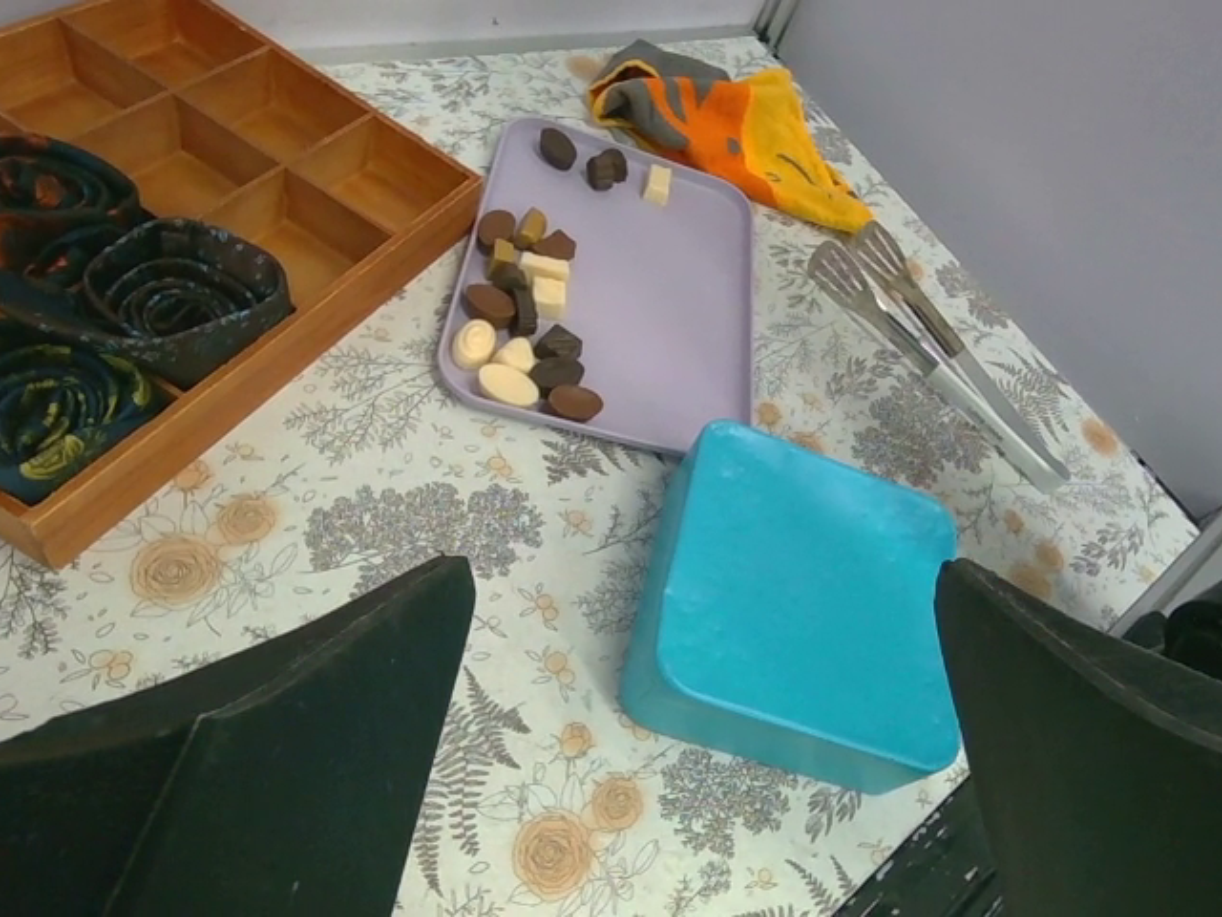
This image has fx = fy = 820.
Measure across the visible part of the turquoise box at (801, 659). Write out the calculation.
Real size ≈ 19.1 cm
Edges: (770, 765), (857, 470)
Size in the image = √((857 − 770)² + (765 − 470)²) = 308 px
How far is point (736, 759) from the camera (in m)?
0.469
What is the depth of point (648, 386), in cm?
58.7
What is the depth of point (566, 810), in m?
0.420
